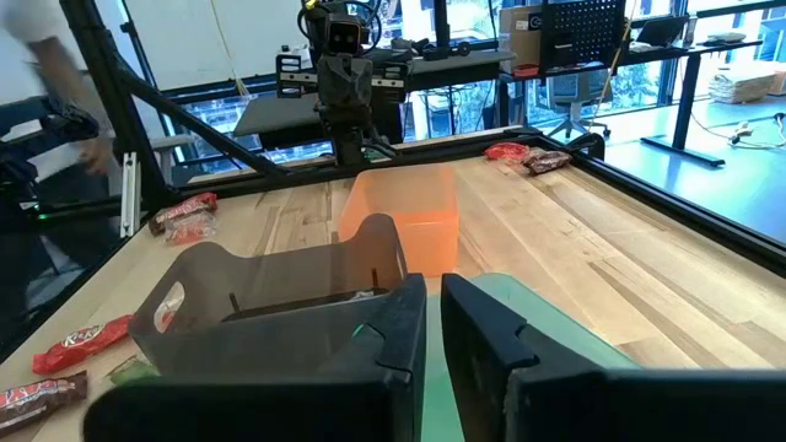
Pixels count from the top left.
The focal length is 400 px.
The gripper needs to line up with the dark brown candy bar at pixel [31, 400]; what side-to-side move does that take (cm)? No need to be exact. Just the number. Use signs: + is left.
+29
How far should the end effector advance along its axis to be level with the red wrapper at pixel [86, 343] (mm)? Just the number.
203
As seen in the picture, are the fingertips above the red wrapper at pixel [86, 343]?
yes
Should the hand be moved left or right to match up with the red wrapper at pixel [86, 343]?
left
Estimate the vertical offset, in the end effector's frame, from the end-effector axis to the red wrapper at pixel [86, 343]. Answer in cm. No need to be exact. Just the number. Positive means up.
-17
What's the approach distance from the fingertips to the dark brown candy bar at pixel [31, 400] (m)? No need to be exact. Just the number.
0.14
